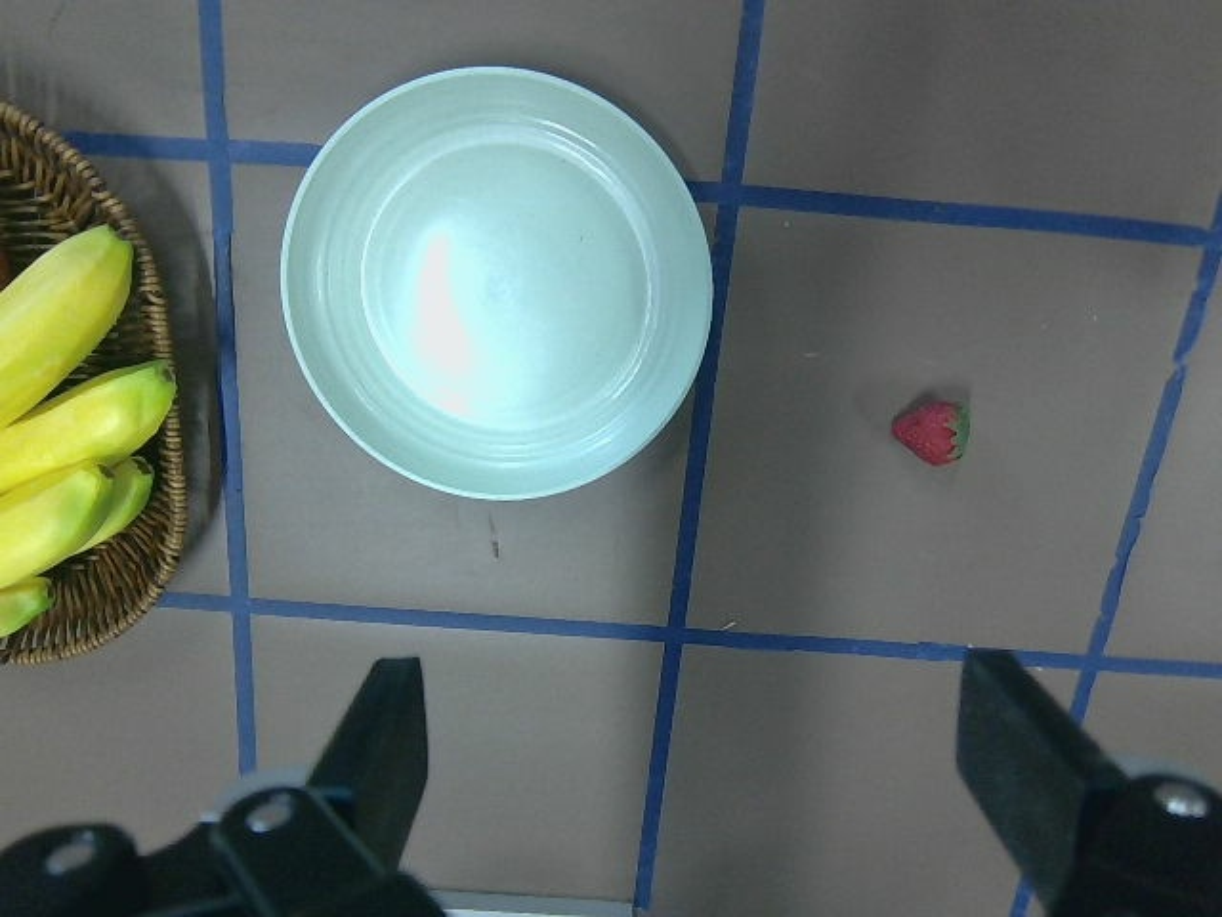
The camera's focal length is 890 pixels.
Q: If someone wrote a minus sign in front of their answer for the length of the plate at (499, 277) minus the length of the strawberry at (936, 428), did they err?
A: yes
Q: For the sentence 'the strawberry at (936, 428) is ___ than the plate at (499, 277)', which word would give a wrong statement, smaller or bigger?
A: bigger
